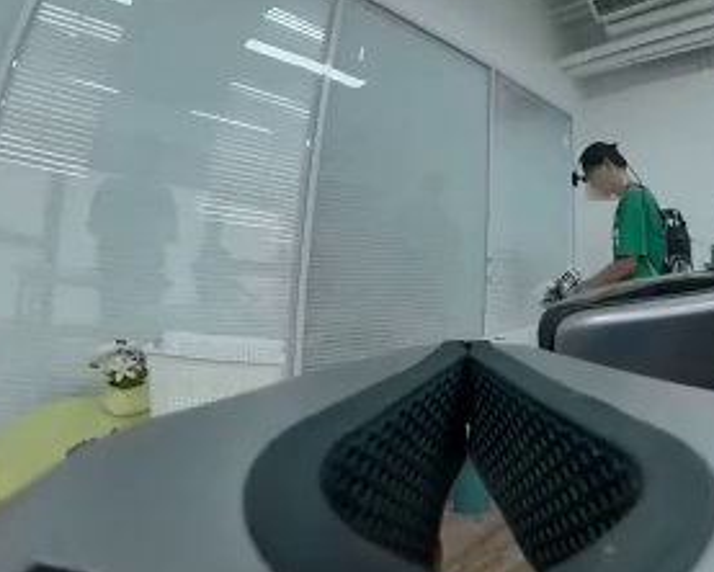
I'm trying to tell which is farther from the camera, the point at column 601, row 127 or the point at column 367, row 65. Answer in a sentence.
That would be the point at column 601, row 127.
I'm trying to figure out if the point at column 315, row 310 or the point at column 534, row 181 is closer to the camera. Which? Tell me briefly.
Closer: the point at column 315, row 310
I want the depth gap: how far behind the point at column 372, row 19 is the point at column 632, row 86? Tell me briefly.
Estimated 0.70 meters.
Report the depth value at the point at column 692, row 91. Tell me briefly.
Around 1.85 meters.
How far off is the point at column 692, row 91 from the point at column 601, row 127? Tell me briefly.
Approximately 0.77 meters.
